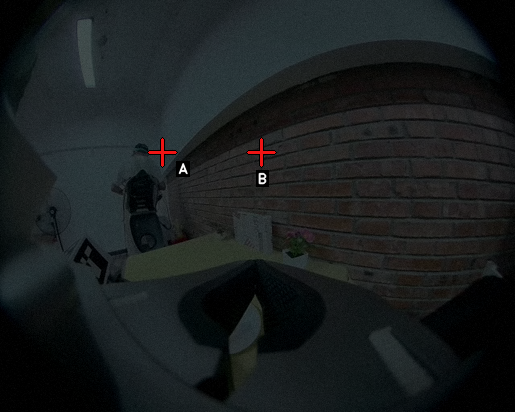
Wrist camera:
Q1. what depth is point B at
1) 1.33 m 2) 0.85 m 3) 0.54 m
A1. 3

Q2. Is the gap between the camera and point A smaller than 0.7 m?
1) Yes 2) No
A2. 2

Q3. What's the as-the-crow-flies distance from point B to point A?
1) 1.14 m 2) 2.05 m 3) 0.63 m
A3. 2

